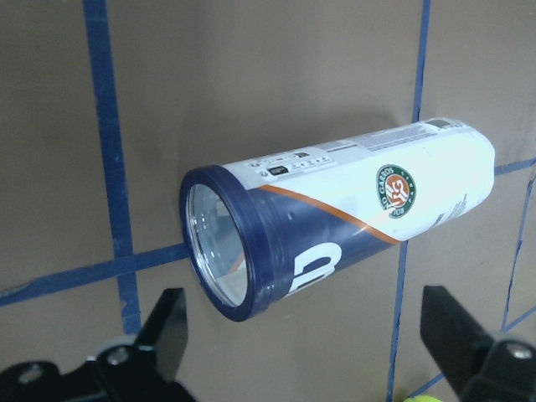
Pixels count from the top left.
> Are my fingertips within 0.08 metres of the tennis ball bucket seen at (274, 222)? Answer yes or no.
Yes
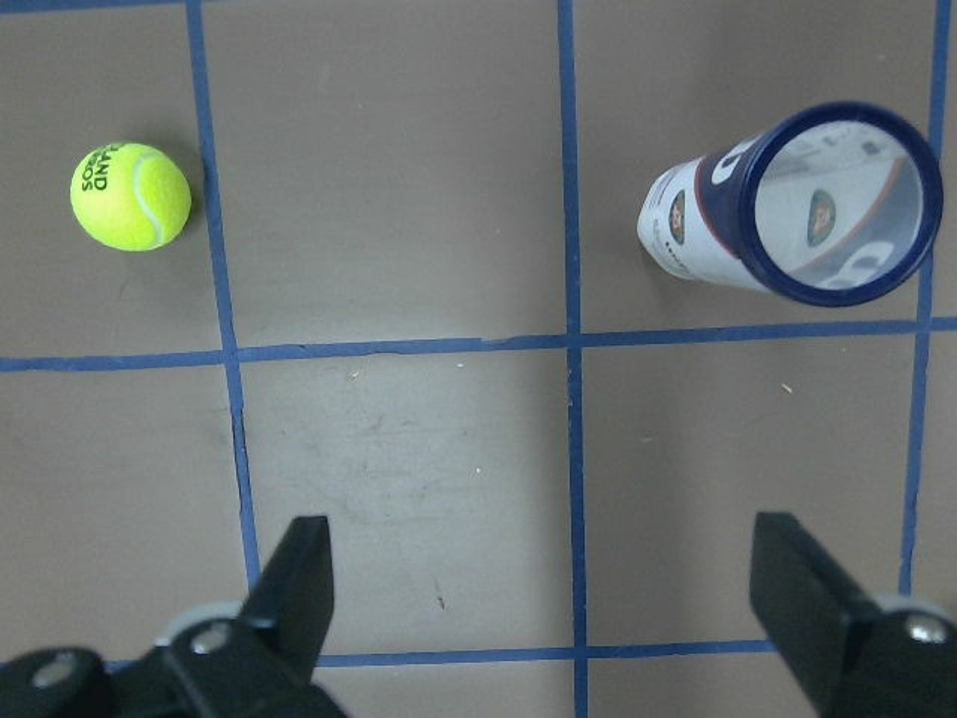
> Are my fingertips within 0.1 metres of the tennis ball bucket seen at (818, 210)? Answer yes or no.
No
